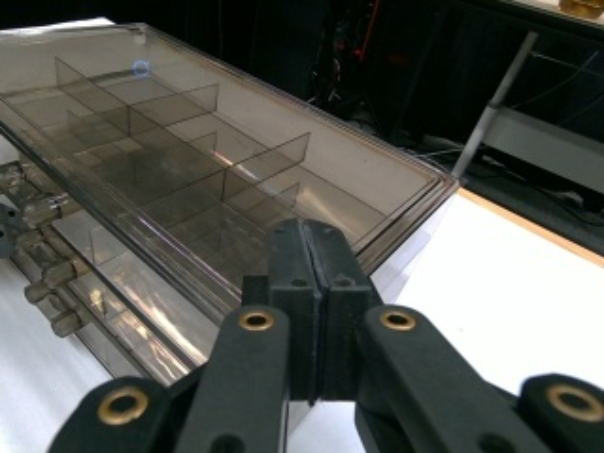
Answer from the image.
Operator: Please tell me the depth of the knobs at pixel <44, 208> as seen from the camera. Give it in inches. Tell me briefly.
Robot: Maybe 5.4in.
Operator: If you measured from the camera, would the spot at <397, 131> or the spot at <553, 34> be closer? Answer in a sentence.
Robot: The spot at <553, 34> is the nearer one.
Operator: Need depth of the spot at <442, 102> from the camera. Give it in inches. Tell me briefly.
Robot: Roughly 71.1in.
